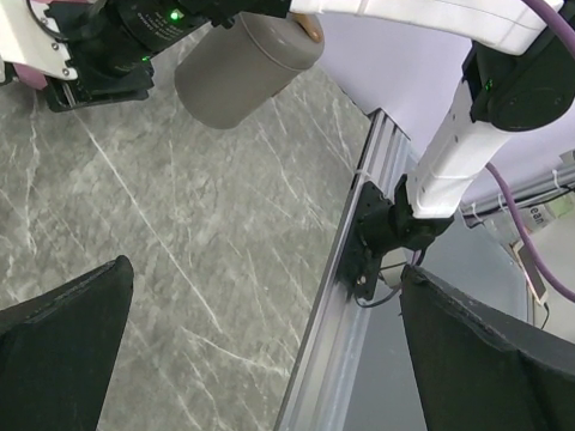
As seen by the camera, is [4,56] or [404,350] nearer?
[4,56]

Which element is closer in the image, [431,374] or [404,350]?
[431,374]

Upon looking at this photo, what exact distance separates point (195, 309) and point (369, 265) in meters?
0.29

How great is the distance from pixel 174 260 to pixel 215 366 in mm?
118

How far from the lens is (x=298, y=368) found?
1.815ft

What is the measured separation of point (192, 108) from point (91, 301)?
48.2cm

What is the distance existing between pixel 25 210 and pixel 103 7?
0.19 m

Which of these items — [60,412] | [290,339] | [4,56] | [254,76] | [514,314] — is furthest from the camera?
[514,314]

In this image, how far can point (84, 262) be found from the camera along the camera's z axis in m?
0.43

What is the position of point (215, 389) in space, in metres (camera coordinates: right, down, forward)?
(-0.074, 0.177, 0.473)

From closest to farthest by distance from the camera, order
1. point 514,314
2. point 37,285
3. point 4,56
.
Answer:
point 4,56 < point 37,285 < point 514,314

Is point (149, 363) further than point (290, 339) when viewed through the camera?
No

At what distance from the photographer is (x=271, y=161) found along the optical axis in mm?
644

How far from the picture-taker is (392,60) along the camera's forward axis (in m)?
0.81

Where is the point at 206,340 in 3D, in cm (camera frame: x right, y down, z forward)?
(-8.4, 13.0, 48.6)

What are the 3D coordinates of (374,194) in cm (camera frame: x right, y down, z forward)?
(14.2, -3.4, 76.8)

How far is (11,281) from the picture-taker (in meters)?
0.39

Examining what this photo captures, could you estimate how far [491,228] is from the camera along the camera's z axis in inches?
40.30

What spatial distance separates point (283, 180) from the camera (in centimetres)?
64.6

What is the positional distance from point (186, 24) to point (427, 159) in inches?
12.34

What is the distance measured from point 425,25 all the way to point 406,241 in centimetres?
34.6

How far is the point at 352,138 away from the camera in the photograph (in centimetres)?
79.6

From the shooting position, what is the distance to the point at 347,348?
0.62 meters
